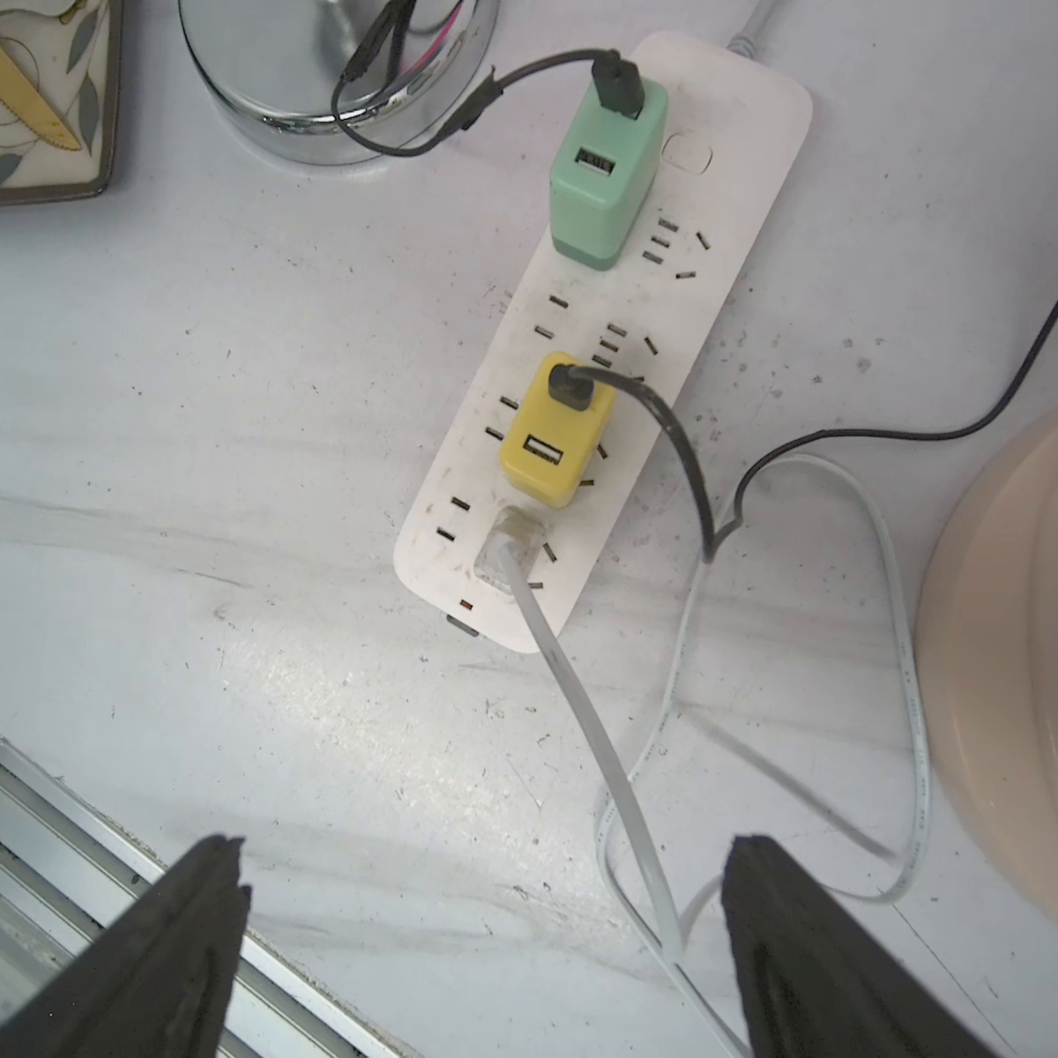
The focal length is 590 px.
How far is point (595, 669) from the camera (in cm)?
25.6
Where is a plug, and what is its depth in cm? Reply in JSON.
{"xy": [613, 145], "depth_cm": 19.6}
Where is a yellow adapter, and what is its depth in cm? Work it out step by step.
Location: (554, 435)
Endpoints: (518, 411), (595, 447)
Apparent size = sqrt((595 - 518)^2 + (447 - 411)^2) = 85 px
Actual size ≈ 2.7 cm
Distance from the camera = focal length * actual size / apparent size = 590 * 2.7 / 85 = 18.7 cm
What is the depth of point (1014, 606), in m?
0.215
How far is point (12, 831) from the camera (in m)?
0.288
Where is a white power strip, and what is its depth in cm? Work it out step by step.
Location: (630, 317)
Endpoints: (512, 297), (684, 381)
Apparent size = sqrt((684 - 512)^2 + (381 - 297)^2) = 191 px
Actual size ≈ 7.6 cm
Distance from the camera = focal length * actual size / apparent size = 590 * 7.6 / 191 = 23.5 cm
